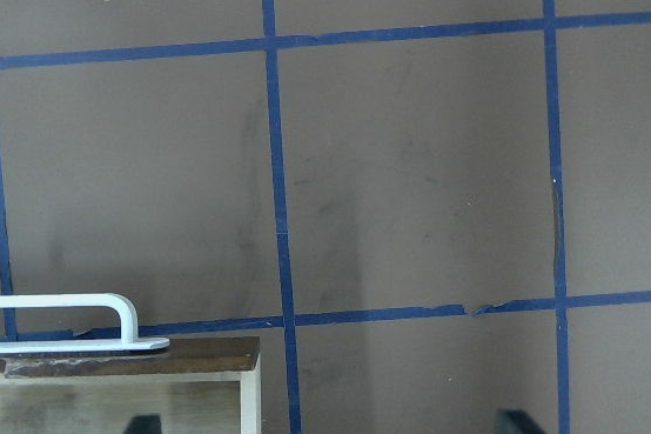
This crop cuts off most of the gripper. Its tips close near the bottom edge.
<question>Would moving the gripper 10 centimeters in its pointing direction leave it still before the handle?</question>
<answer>yep</answer>
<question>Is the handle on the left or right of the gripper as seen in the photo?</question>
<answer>To bring the tool in line with the handle, nudge it left.</answer>
